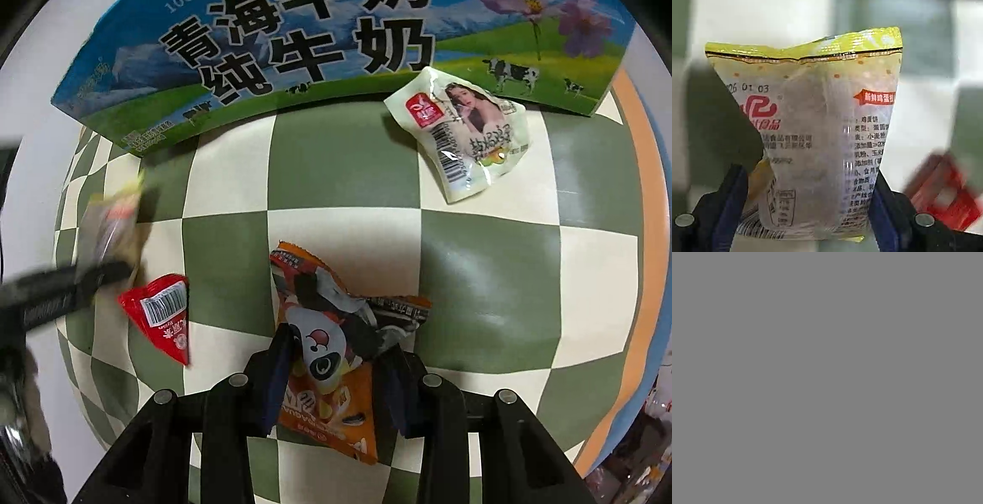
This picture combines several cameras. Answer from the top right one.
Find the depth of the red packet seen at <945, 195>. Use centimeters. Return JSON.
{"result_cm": 13.9}

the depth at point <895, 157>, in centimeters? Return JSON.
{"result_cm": 14.6}

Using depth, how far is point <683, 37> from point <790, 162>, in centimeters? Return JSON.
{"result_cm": 9.8}

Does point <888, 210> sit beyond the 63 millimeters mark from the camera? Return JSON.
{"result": true}

